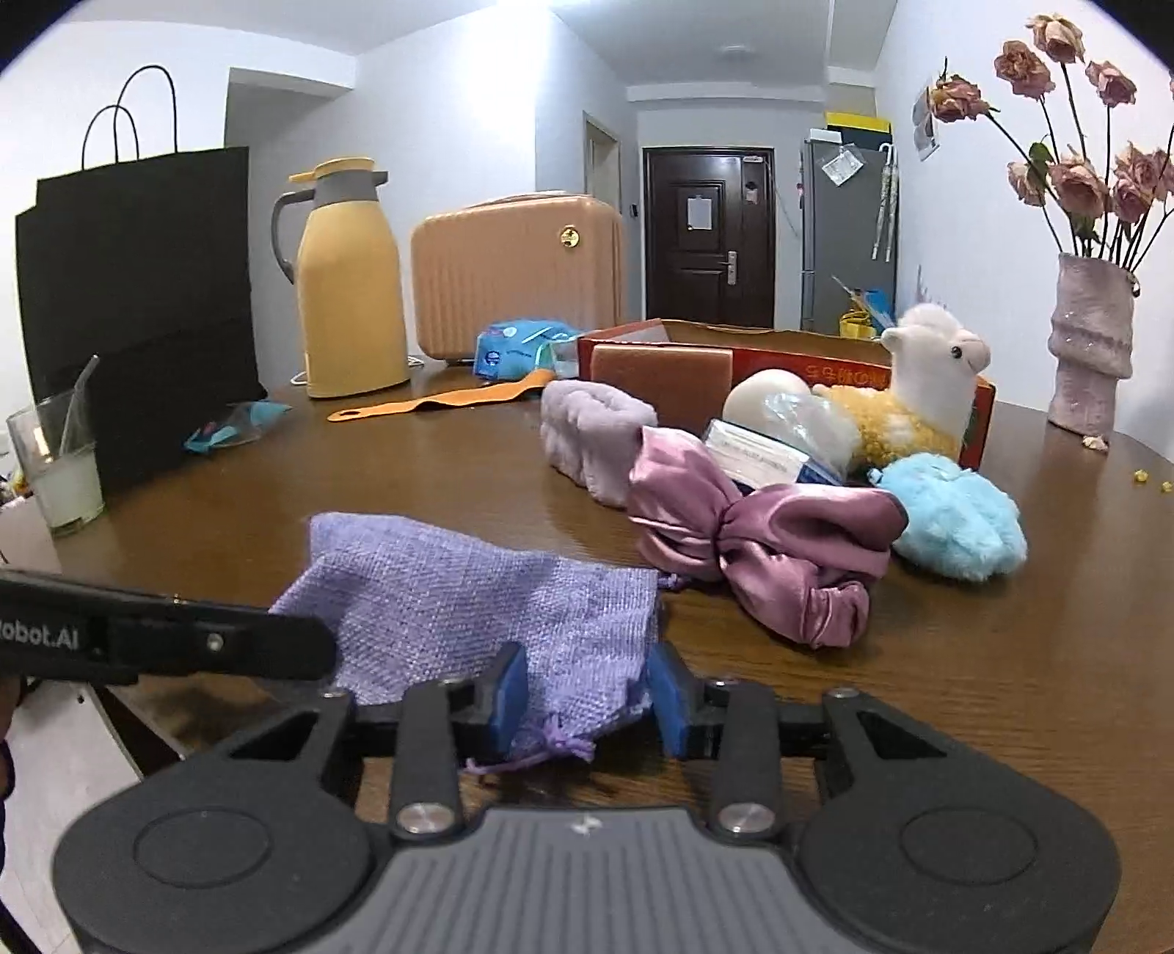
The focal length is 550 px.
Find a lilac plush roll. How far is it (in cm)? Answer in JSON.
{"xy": [595, 433], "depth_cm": 27.5}
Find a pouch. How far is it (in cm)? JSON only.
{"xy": [478, 610], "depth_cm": 16.2}
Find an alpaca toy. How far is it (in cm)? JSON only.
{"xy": [925, 381], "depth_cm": 26.1}
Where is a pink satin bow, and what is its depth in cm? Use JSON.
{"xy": [764, 543], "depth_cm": 17.9}
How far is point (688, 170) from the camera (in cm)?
396.0
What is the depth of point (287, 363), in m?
3.51
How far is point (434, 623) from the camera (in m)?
0.16
